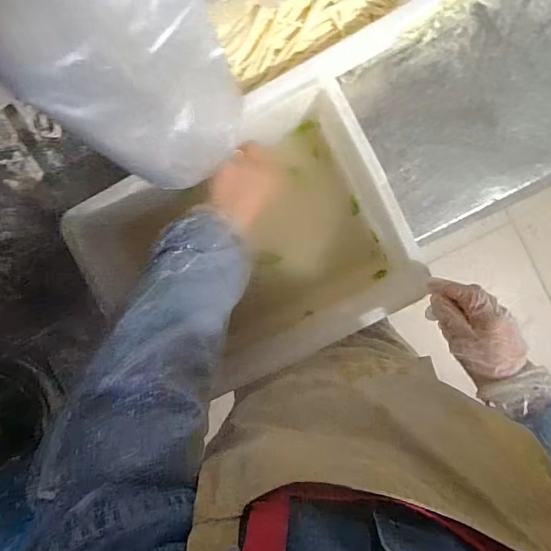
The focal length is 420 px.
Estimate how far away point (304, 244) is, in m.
0.470
